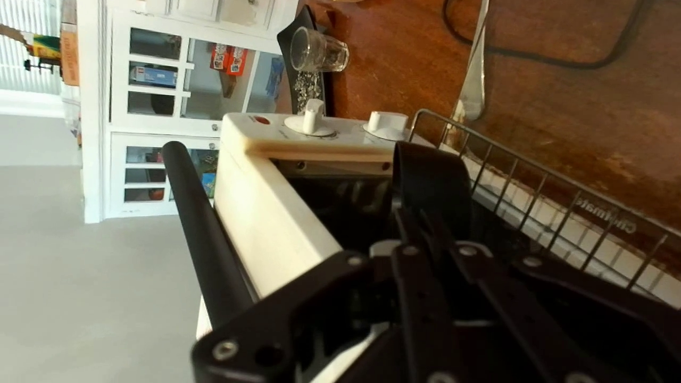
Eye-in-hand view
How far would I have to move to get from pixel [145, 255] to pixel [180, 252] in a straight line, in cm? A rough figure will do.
15 cm

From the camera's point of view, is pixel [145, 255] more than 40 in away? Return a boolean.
true

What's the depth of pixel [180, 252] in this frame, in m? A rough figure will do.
1.81 m

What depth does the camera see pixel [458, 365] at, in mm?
72 mm

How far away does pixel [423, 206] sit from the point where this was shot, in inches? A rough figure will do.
7 in

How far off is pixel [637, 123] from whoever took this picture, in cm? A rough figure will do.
24 cm

